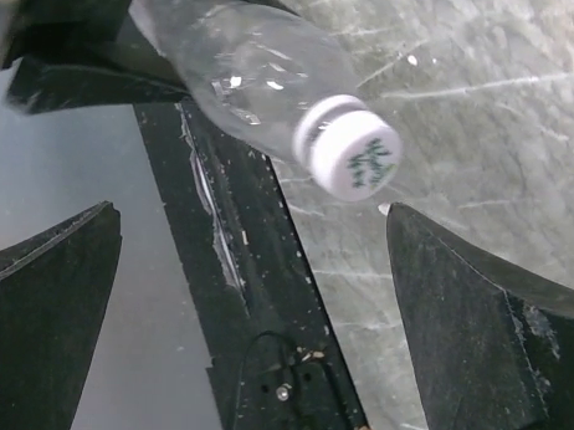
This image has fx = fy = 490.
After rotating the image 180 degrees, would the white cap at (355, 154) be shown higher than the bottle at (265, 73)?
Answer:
Yes.
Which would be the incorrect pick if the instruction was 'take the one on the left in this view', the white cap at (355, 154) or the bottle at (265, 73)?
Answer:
The white cap.
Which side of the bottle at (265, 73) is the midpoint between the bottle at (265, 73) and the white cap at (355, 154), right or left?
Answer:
Right.
